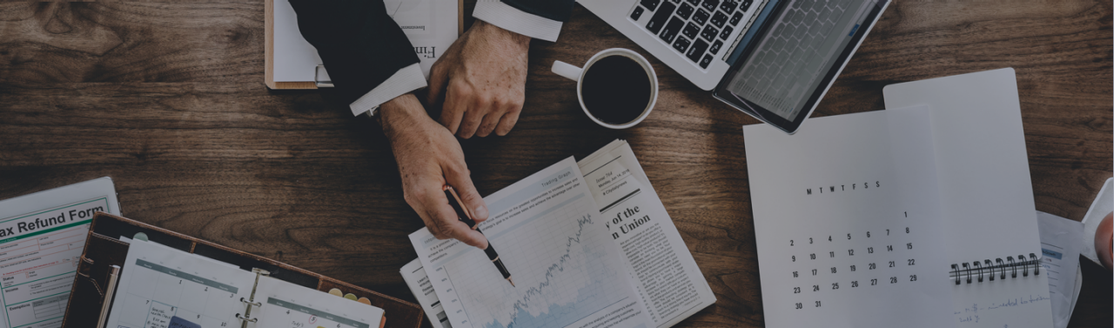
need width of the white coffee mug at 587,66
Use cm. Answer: ~7.9 centimeters
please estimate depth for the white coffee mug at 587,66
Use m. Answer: ~0.620 meters
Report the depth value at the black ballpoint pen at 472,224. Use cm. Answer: ~63.8 centimeters
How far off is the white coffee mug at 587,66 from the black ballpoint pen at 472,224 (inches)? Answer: ~7.9 inches
